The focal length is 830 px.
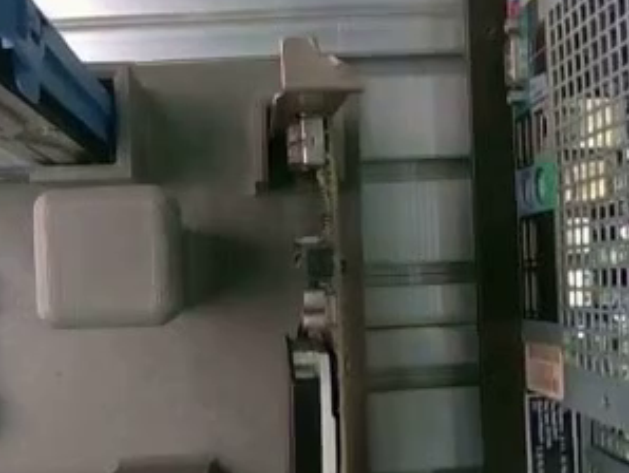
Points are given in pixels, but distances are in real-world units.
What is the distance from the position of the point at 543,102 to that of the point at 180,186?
131 millimetres

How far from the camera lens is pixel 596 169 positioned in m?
0.234

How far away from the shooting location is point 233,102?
0.314 m

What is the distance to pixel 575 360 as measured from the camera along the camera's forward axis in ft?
0.828

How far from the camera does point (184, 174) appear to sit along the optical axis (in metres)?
0.311

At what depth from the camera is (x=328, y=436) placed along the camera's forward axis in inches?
9.15

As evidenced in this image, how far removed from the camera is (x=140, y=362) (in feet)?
1.005

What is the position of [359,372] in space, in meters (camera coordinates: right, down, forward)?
(0.017, 0.052, 0.315)

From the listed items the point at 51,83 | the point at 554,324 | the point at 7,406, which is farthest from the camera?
the point at 7,406

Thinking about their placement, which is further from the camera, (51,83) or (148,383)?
(148,383)

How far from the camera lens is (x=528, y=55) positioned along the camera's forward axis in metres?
0.287

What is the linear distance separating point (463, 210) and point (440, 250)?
0.058 feet

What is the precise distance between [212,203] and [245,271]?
0.028 metres

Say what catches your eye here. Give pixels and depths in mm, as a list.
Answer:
- gpu (323, 431): 232 mm

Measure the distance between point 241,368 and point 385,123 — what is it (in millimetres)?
107

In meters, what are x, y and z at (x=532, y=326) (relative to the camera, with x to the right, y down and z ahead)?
(0.076, 0.032, 0.289)

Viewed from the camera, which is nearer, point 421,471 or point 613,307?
point 613,307

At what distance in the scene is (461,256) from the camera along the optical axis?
0.320 meters
